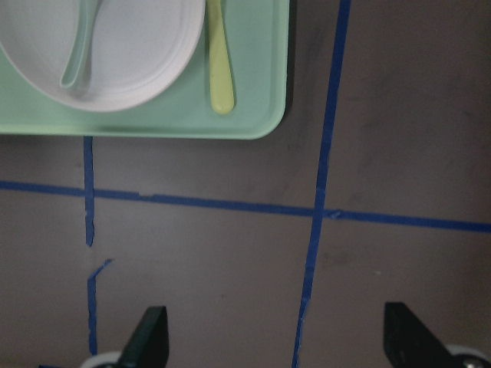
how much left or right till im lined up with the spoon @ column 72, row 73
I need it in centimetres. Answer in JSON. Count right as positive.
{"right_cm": -18.6}
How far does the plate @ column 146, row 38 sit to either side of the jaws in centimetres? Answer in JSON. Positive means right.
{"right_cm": -10.9}
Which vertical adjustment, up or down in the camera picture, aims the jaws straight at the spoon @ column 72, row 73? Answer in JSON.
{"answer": "up"}
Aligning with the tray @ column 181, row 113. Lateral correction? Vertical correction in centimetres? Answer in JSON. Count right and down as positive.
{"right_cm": -7.9, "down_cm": -10.9}
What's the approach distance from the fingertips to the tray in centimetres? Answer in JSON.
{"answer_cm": 20.4}
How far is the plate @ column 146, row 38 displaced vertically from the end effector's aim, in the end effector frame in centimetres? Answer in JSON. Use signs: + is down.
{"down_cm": -17.7}
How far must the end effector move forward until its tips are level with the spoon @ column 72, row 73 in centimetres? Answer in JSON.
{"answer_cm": 20.4}
